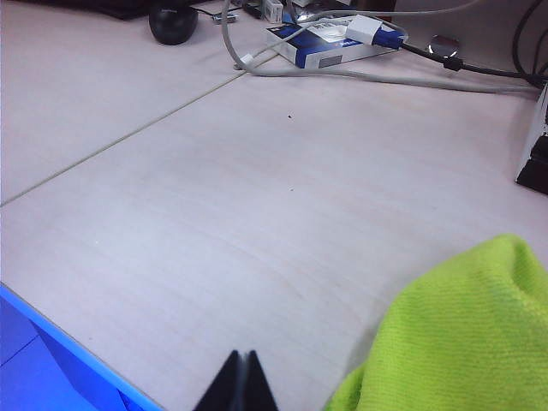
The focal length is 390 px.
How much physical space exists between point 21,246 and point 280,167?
20.1 cm

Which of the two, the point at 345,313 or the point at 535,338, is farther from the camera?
the point at 345,313

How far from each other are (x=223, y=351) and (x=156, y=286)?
0.201 ft

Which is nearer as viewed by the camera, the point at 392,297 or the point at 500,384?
the point at 500,384

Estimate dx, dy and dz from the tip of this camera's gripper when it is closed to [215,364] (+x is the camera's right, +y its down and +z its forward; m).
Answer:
(-0.025, 0.049, 0.114)

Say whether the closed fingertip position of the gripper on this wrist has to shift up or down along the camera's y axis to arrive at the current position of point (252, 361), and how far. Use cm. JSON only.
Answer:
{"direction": "down", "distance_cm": 4.0}

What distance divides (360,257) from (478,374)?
0.401 feet

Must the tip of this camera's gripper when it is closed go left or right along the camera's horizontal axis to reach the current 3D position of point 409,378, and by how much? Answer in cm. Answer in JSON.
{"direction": "right", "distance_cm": 6.8}

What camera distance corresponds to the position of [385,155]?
0.37 m

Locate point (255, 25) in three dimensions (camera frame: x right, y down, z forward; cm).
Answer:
(-3.6, -28.0, 61.1)

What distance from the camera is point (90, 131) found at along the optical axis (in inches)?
14.22

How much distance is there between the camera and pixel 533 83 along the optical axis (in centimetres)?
51.0

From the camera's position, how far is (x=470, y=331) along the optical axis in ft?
0.54

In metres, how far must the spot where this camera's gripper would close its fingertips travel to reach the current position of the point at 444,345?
0.12

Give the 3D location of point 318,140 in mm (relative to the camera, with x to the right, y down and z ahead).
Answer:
(39, -62, 383)

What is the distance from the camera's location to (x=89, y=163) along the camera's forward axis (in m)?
0.33

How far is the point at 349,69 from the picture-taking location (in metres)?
0.52

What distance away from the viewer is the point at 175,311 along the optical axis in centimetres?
23.1

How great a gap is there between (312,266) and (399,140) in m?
0.20

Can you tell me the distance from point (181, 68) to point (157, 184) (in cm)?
21.9

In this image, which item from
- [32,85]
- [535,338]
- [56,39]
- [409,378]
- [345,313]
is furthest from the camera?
[56,39]

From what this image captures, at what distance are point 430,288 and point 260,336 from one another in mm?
96

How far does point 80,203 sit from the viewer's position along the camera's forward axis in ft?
0.95

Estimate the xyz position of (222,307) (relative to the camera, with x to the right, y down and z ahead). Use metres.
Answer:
(-0.034, 0.062, 0.235)

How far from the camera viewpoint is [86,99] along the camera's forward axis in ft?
1.32

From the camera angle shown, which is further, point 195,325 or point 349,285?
point 349,285

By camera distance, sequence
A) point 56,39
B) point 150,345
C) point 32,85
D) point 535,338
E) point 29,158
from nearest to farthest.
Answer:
point 535,338 → point 150,345 → point 29,158 → point 32,85 → point 56,39
